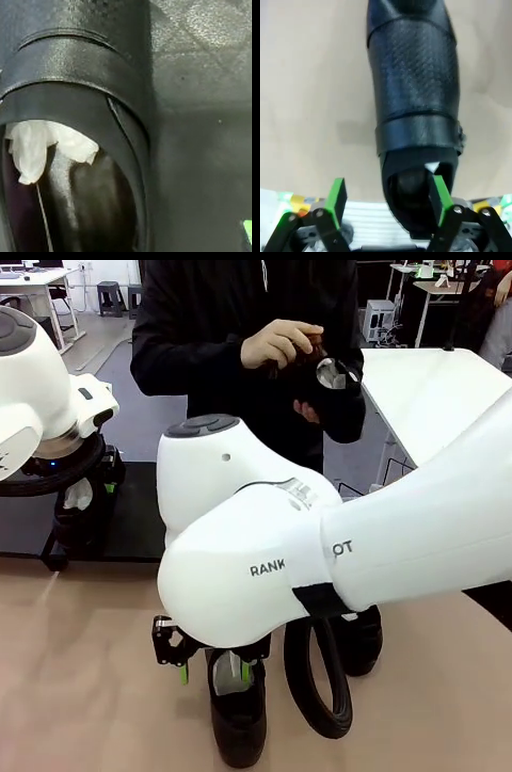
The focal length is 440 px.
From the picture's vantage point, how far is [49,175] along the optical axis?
0.789 feet

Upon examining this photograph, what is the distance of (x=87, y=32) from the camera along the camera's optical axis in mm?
188

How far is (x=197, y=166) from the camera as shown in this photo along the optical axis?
0.265 meters

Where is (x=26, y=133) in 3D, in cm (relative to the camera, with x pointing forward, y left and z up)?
(21.5, 4.9, -0.4)

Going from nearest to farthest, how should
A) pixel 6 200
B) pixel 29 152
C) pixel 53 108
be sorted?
pixel 53 108 < pixel 6 200 < pixel 29 152

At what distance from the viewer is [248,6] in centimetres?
24.8

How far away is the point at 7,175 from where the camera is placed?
0.207 meters

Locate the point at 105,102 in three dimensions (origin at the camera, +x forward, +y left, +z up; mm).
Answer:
(177, 8, 10)

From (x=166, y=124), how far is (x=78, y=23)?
98 millimetres

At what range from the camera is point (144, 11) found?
0.223 metres

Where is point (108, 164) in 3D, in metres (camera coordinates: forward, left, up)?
(0.242, 0.010, -0.021)

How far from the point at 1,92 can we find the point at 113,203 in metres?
0.092

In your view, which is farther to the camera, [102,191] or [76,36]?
[102,191]

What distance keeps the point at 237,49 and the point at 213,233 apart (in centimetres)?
11.2

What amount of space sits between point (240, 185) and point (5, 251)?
161 mm

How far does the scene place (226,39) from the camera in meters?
0.253

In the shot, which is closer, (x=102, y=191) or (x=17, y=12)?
(x=17, y=12)

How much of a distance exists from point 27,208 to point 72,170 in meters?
0.034

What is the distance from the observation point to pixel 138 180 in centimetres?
18.1

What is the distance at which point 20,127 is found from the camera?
211mm

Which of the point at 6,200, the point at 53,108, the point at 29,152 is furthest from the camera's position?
the point at 29,152

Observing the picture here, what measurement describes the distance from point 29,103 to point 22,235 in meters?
0.078
